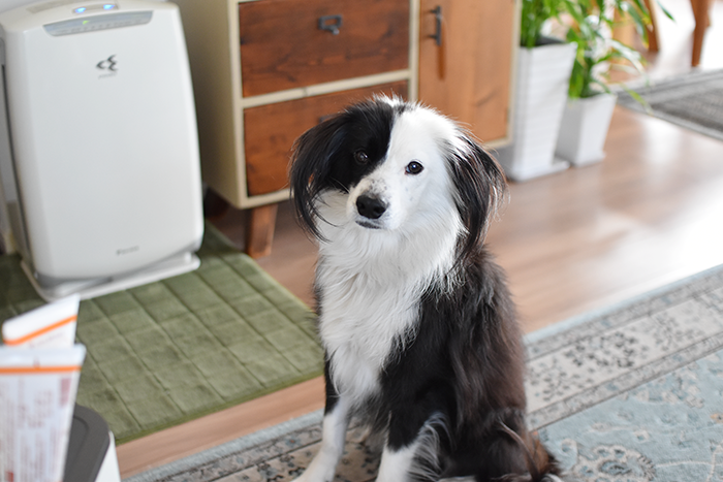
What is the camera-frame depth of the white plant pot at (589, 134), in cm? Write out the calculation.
Edge pixels: (595, 95), (580, 166)
Real size across the line of sight ≈ 29.6 cm
Size in pixels = √((595 - 580)² + (166 - 95)²) = 73 px
Focal length ≈ 700 px
Depth = focal length · real size / size in pixels = 700 · 29.6 / 73 = 283.8 cm
